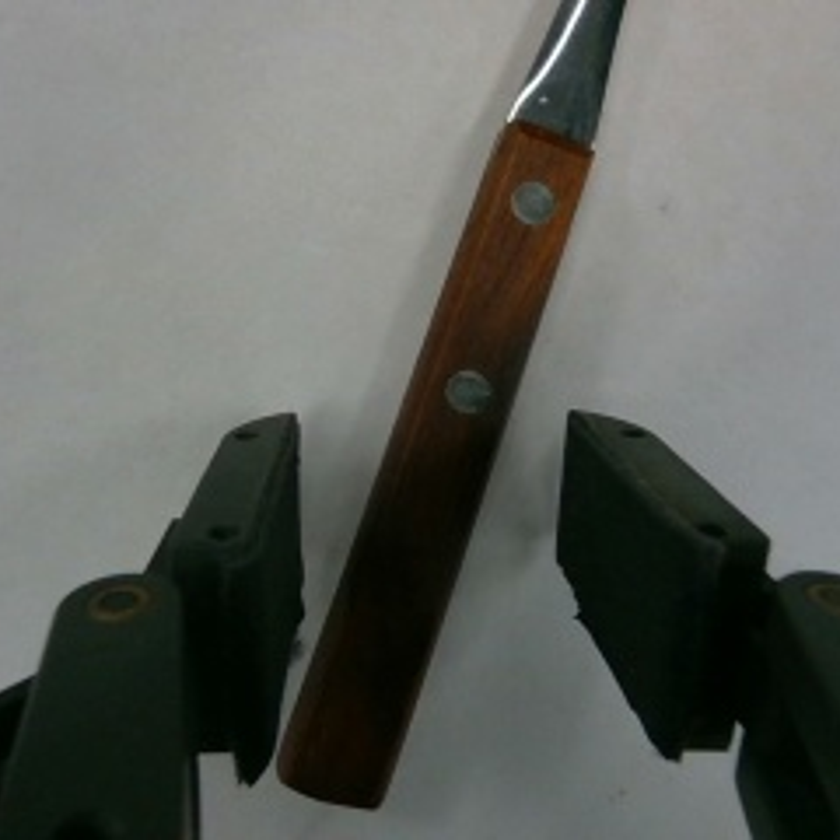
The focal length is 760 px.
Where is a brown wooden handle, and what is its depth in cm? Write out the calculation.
Position in the image: (453, 456)
Opposite edges: (322, 799), (555, 139)
Size in the image = √((555 − 322)² + (799 − 139)²) = 700 px
Physical size ≈ 9.7 cm
Depth = focal length × physical size / size in the image = 760 × 9.7 / 700 = 10.5 cm
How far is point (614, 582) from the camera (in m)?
0.084
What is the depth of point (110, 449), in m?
0.111
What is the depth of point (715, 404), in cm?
11.5
